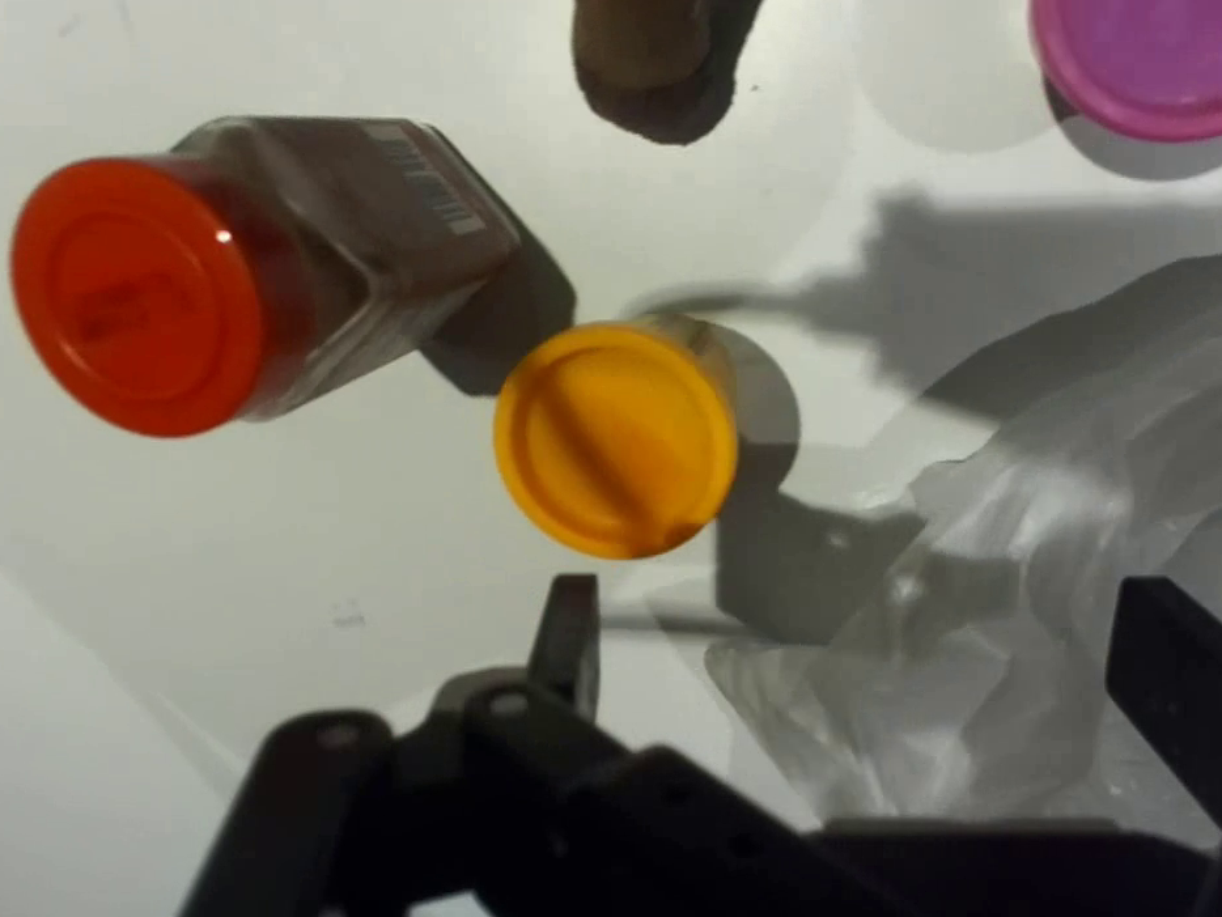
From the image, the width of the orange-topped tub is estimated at 0.051 metres.
